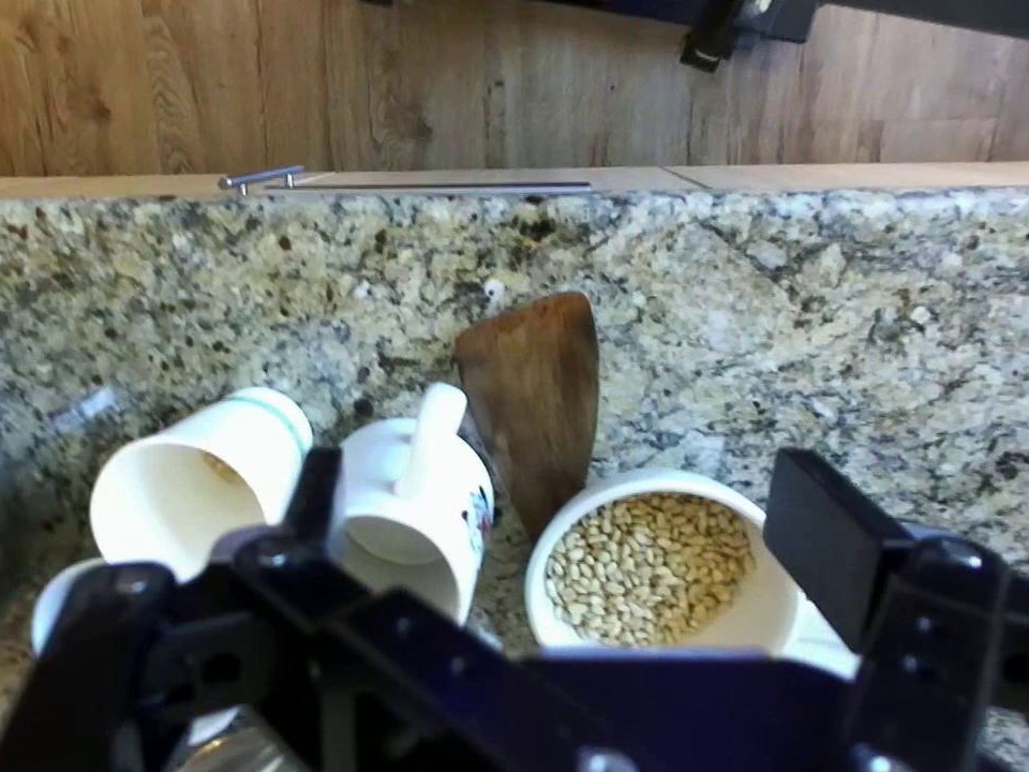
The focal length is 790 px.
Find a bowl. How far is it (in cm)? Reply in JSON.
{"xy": [755, 625], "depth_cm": 39.1}
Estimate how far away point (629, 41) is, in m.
1.110
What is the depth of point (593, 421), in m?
0.419
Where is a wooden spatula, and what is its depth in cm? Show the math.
Location: (531, 350)
Edge pixels: (480, 438), (598, 398)
Size in pixels = √((598 - 480)² + (438 - 398)²) = 125 px
Real size ≈ 6.7 cm
Depth = focal length · real size / size in pixels = 790 · 6.7 / 125 = 42.3 cm
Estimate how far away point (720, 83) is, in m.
1.102
